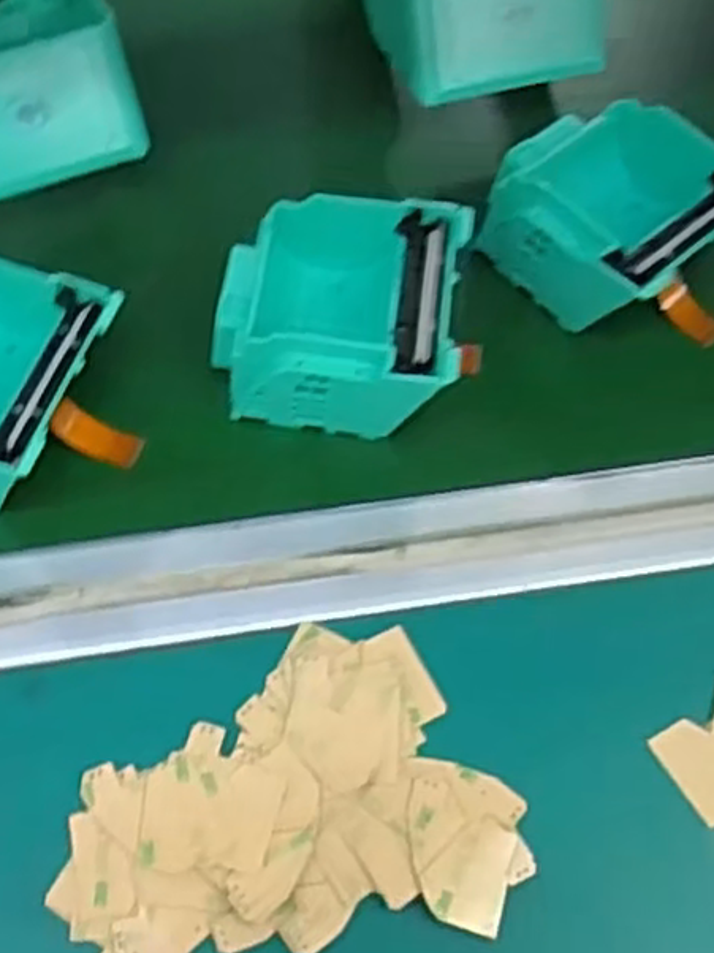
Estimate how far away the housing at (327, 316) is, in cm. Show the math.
Opposite edges: (210, 351), (464, 350)
True size ≈ 8.7 cm
Size in the image = √((464 − 210)² + (351 − 350)²) = 254 px
Focal length ≈ 1060 px
Depth = focal length × true size / size in the image = 1060 × 8.7 / 254 = 36.3 cm
